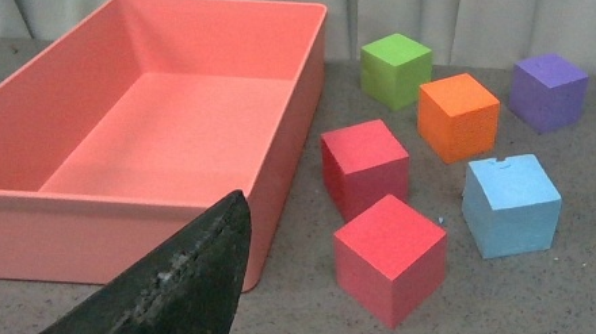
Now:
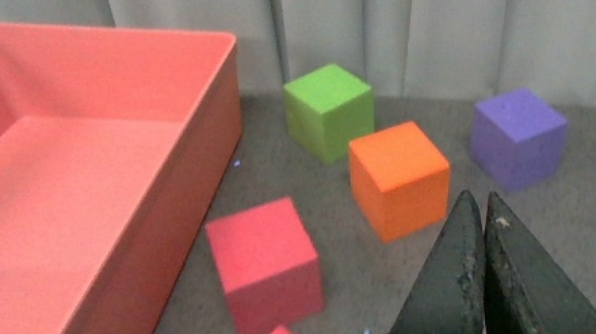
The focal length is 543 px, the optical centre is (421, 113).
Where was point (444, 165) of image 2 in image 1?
[496, 101]
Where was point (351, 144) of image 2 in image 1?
[422, 86]
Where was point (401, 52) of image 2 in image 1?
[450, 27]
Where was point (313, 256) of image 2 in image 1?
[406, 155]
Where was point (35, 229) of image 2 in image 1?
[176, 149]
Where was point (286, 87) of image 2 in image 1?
[363, 49]
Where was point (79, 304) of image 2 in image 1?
[263, 162]
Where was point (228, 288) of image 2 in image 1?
[346, 172]
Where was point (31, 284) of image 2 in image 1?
[183, 183]
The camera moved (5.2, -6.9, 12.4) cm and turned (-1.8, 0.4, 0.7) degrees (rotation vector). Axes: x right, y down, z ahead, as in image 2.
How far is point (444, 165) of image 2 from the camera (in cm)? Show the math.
Same point in image 1: (496, 101)
Lens distortion: small
With the camera's turn undone = (496, 101) rotated by (1.8, -0.4, -0.7) degrees = (492, 83)
Disparity in y = 83 - 165 = -82 px
Pixels from centre = 83 - 113 = -30 px
Depth = (focal length * move down - pixels from centre * move ahead) / disparity = (543 * (-6.9) - (-30) * 12.4) / (-82) = (-3746.7 - (-372)) / (-82) = -3374.7 / (-82) = 41.2 cm
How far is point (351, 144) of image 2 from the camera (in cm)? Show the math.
Same point in image 1: (422, 86)
Lens distortion: small
With the camera's turn undone = (422, 86) rotated by (1.8, -0.4, -0.7) degrees = (418, 69)
Disparity in y = 69 - 144 = -75 px
Pixels from centre = 69 - 113 = -44 px
Depth = (focal length * move down - pixels from centre * move ahead) / disparity = (543 * (-6.9) - (-44) * 12.4) / (-75) = (-3746.7 - (-545.6)) / (-75) = -3201.1 / (-75) = 42.7 cm
